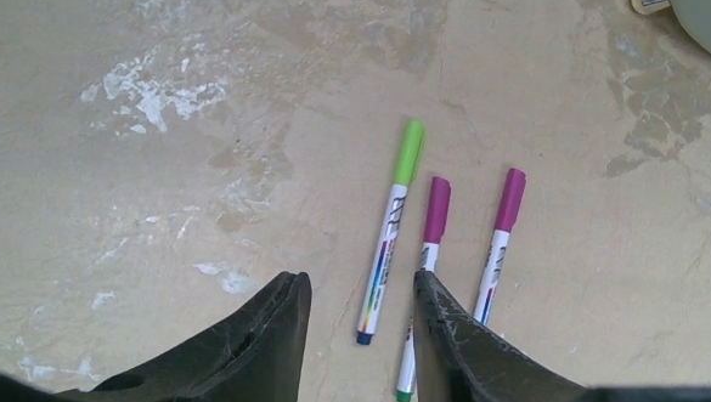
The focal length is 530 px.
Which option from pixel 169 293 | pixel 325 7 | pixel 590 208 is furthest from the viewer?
pixel 590 208

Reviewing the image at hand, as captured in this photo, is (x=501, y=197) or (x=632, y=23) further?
(x=632, y=23)

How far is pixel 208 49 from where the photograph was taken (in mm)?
317

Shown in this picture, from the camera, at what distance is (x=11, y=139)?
0.973 feet

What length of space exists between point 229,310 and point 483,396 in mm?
265

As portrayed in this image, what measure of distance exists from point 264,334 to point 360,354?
23.9 centimetres

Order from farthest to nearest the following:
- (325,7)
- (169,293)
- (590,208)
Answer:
1. (590,208)
2. (325,7)
3. (169,293)

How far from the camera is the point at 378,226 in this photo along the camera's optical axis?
0.330 m

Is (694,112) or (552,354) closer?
(552,354)

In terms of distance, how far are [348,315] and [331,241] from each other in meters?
0.047

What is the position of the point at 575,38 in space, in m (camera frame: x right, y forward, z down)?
(0.157, 0.362, -0.116)

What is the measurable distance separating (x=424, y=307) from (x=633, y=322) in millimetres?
313

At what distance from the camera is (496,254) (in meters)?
0.335

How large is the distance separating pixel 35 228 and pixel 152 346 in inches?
3.58

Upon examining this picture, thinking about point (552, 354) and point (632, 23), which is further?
point (632, 23)

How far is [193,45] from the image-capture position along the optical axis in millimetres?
316

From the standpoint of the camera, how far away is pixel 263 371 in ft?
0.310

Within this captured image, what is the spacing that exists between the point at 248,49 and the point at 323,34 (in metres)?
0.048

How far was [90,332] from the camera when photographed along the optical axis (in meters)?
0.299

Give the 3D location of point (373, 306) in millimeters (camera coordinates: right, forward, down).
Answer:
(11, 317, 64)

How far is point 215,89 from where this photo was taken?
317mm

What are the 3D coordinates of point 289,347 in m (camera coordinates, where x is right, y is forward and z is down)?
(-0.015, 0.119, 0.033)

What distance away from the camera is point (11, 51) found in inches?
11.75
